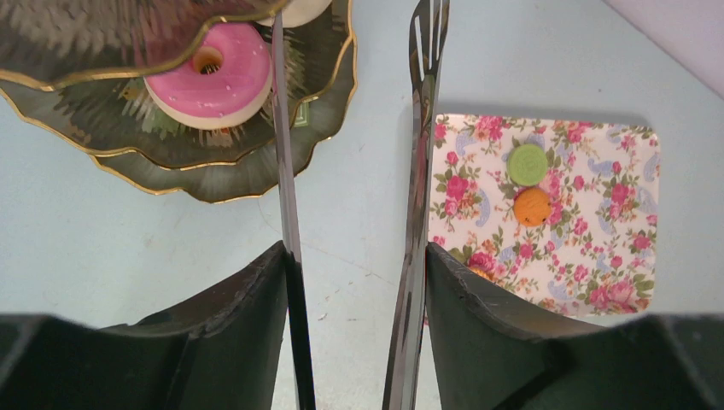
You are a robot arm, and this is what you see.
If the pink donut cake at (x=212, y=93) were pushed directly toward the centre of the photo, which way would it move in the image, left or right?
Right
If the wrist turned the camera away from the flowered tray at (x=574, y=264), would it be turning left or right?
Left
